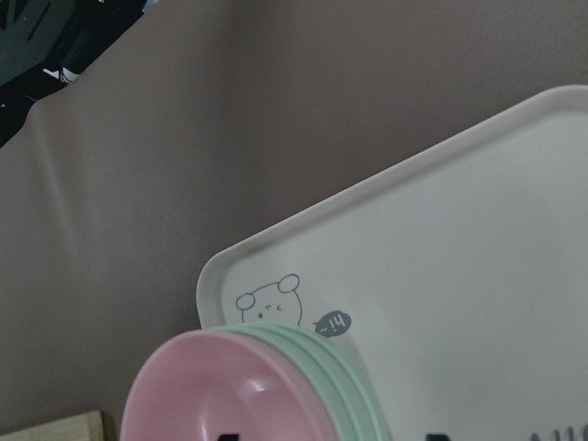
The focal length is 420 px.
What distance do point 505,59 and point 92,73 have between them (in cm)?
42.4

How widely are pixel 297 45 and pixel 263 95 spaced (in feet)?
0.155

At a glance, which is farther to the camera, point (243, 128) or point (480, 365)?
point (243, 128)

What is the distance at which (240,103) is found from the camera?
1.188 feet

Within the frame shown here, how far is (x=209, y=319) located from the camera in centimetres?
33.9

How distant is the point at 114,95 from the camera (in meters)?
0.452

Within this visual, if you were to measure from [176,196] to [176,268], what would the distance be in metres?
0.066

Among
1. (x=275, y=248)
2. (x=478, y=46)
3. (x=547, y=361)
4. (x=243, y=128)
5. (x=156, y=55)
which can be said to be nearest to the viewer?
(x=547, y=361)

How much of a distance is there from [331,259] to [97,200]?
0.275 meters

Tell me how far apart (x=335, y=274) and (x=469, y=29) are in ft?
0.600

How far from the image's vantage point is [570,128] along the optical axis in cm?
23.7

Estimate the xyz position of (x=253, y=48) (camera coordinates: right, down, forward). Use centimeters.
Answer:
(-3.6, -14.6, 36.3)

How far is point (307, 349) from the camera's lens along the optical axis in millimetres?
266

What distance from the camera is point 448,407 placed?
24.9cm

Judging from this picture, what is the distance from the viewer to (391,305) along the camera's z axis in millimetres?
273

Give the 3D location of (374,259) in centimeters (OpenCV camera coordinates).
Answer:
(5.3, 2.7, 28.3)

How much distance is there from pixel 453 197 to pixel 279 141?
0.463 ft

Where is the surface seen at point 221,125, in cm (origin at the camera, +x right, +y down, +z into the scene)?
(-6.4, -8.2, 37.0)

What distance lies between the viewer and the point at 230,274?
0.340 metres

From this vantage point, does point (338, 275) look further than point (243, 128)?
No

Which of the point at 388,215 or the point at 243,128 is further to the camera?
the point at 243,128

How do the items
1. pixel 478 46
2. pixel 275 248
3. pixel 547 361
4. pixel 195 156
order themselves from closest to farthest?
pixel 547 361 < pixel 478 46 < pixel 275 248 < pixel 195 156

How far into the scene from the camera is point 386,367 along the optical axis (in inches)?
10.63
